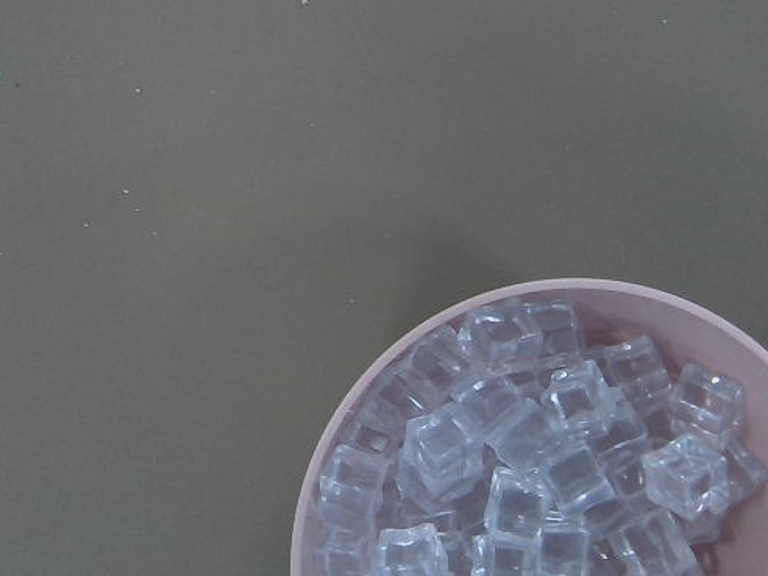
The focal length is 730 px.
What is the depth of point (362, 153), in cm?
35.1
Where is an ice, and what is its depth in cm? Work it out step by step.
Location: (684, 473)
Edge pixels: (680, 437), (692, 518)
Size in pixels = sqrt((692 - 680)**2 + (518 - 437)**2) = 82 px
Physical size ~ 3.0 cm
Depth = focal length * physical size / size in pixels = 730 * 3.0 / 82 = 26.7 cm
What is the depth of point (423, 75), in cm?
35.3
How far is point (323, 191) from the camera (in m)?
0.349
